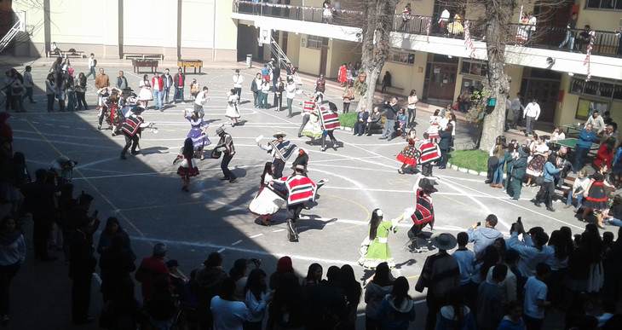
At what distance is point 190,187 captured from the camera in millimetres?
16312

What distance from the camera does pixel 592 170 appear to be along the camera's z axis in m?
20.6

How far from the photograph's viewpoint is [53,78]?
23.7 metres

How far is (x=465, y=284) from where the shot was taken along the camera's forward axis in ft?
30.6

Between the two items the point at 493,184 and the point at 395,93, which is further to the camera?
the point at 395,93

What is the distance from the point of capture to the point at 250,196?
15.9 m

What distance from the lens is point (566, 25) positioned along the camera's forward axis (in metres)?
27.1

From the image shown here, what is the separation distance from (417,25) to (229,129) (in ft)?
42.7

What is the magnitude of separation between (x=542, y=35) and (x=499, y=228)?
45.9 ft

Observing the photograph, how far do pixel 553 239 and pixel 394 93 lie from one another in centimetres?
2722

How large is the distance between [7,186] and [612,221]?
511 inches

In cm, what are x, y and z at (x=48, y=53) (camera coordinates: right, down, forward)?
(-1660, -707, 3762)

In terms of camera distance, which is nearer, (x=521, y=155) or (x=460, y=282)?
(x=460, y=282)

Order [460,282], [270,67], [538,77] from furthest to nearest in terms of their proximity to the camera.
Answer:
[270,67] → [538,77] → [460,282]

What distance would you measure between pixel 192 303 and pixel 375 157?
48.3 ft

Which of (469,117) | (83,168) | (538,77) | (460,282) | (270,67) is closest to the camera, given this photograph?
(460,282)

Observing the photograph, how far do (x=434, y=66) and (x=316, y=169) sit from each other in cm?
1790

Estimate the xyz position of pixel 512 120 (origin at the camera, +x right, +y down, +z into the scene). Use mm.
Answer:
(9442, -2076, 27828)

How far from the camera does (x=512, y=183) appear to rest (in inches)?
692

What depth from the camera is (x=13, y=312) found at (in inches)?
358

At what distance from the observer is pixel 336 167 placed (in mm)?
19562

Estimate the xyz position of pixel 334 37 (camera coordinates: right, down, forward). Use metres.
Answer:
(1.45, -7.83, 36.62)
